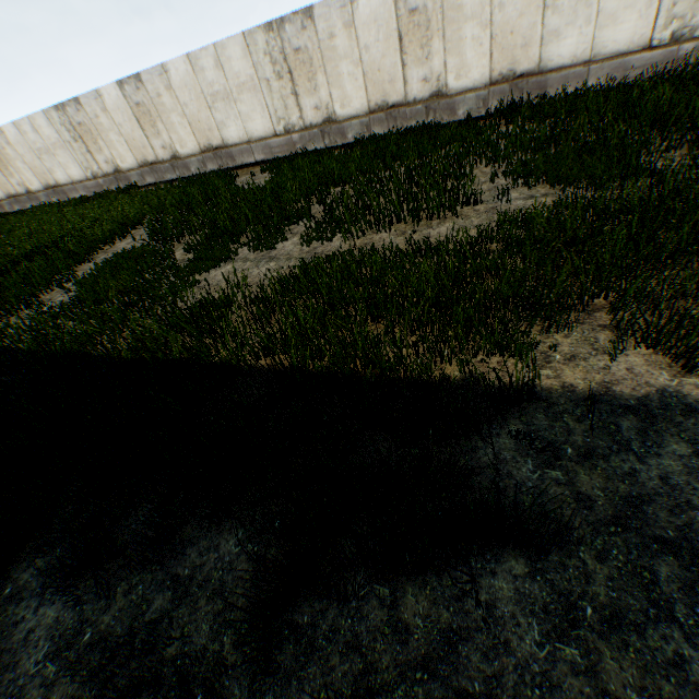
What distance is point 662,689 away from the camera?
5.34 ft

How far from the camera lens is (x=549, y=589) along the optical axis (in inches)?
78.5

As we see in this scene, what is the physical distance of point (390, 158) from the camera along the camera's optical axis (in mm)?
9133

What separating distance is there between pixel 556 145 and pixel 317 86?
826cm

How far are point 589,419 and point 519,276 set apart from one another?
5.96 feet

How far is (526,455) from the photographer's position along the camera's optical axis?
2604mm

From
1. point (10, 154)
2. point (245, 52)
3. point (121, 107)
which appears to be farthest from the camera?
point (10, 154)

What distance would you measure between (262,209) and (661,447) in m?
8.49

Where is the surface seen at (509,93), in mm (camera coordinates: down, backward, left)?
(-7362, -10047, -4600)

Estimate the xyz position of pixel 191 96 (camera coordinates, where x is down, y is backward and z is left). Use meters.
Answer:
(-9.39, -12.98, 5.86)

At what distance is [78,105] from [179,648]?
799 inches

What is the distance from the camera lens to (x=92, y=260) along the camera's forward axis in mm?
9391

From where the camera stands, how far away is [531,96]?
391 inches

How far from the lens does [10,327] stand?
6.93 m

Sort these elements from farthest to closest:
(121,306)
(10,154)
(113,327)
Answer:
(10,154)
(121,306)
(113,327)

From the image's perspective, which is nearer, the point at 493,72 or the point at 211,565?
the point at 211,565

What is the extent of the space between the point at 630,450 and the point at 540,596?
1.23 meters

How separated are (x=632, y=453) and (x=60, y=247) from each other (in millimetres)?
13345

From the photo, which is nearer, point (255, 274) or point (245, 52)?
point (255, 274)

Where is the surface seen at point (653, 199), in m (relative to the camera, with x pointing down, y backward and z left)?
(-1.86, -4.32, -3.76)

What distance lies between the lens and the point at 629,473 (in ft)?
7.71

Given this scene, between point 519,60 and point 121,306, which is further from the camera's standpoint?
point 519,60

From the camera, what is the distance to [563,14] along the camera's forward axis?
8742 millimetres
